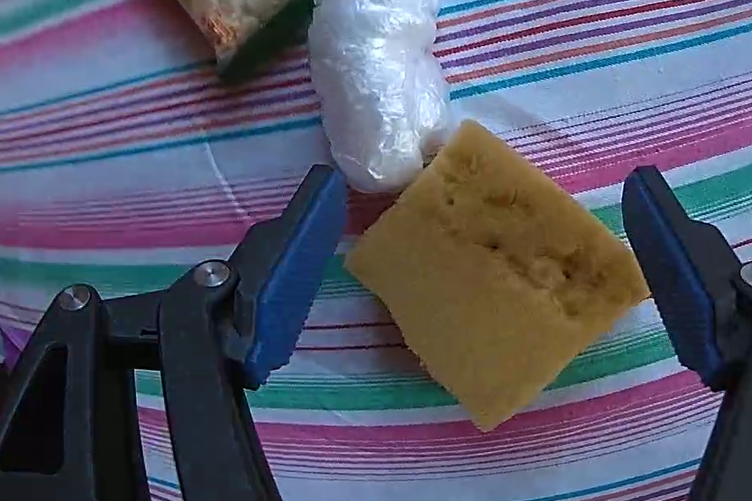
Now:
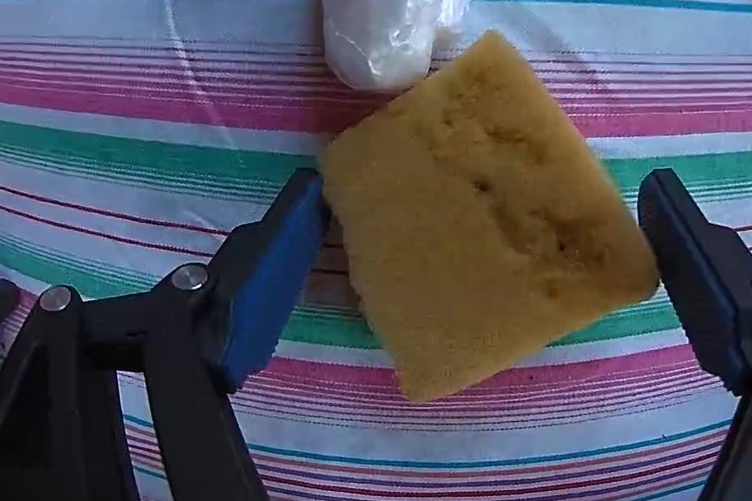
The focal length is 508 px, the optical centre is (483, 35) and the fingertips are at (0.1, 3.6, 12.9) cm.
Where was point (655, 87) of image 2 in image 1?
[628, 135]
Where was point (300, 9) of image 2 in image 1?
[316, 136]
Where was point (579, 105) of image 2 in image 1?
[560, 168]
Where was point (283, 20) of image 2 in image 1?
[304, 147]
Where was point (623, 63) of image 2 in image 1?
[593, 122]
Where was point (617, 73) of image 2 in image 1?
[589, 132]
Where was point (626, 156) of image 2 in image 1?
[613, 202]
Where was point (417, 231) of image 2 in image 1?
[449, 292]
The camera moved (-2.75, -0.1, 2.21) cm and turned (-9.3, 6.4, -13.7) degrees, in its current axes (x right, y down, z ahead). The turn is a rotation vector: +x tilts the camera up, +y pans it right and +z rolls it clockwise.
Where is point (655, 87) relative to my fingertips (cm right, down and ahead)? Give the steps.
Match in image 1: (628, 135)
Lens distortion: small
Without the rotation = (628, 135) rotated by (9.3, -6.4, 13.7) degrees = (549, 74)
Shift in x = 549 - 655 = -106 px
Pixels from centre = 549 - 483 = 66 px
Depth = (focal length × move right - pixels from centre × move ahead) / shift = (508 × (-2.75) - 66 × 2.21) / (-106) = (-1397 - 145.86) / (-106) = -1542.86 / (-106) = 14.6 cm
Right of the camera ≈ 5.2 cm
Down from the camera ≈ 1.6 cm
Offset = (right, down, depth) - fingertips = (5.2, 1.6, 14.6) - (0.1, 3.6, 12.9) = (5.1, -2.0, 1.7) cm
Between the fingers? no
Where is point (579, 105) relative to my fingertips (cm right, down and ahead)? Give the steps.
Match in image 1: (560, 168)
Lens distortion: small
Without the rotation = (560, 168) rotated by (9.3, -6.4, 13.7) degrees = (479, 90)
Shift in x = 479 - 579 = -100 px
Pixels from centre = 479 - 483 = -4 px
Depth = (focal length × move right - pixels from centre × move ahead) / shift = (508 × (-2.75) - (-4) × 2.21) / (-100) = (-1397 - (-8.84)) / (-100) = -1388.16 / (-100) = 13.9 cm
Right of the camera = (x - centre x) × depth / focal length = (579 - 483) × 13.9 / 508 = 2.6 cm
Down from the camera = (y - centre y) × depth / focal length = (105 - 35) × 13.9 / 508 = 1.9 cm
Offset = (right, down, depth) - fingertips = (2.6, 1.9, 13.9) - (0.1, 3.6, 12.9) = (2.5, -1.7, 1.0) cm
Between the fingers? maybe
